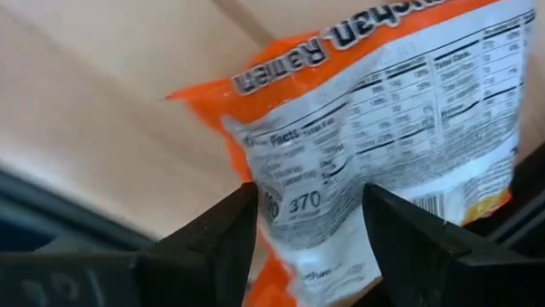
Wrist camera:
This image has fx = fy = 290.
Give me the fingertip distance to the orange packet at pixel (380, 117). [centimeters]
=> It measures 3.7 centimeters.
